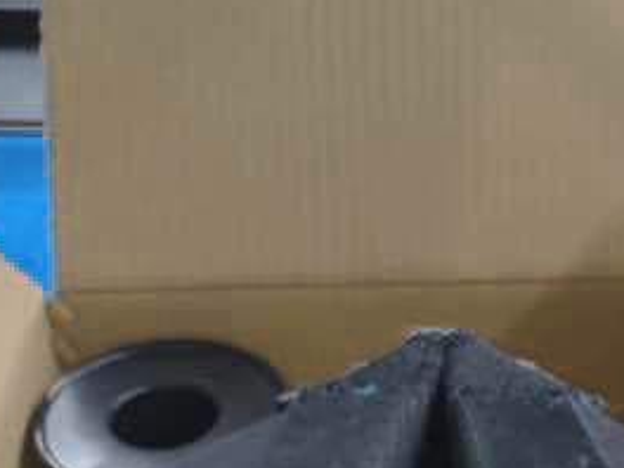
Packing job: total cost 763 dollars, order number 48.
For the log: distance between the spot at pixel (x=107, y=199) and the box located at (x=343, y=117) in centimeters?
Around 7.8 cm.

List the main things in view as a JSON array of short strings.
["open cardboard box", "dark ring-shaped object", "dark gripper fingers", "bright blue item at the left edge"]

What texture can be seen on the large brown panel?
The brown panel has faint vertical ridges running along it.

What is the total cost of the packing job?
The total cost of the packing job is 763 dollars.

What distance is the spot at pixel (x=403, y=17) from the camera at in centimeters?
Roughly 46.3 cm from the viewpoint.

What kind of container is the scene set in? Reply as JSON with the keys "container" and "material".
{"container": "open box", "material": "cardboard"}

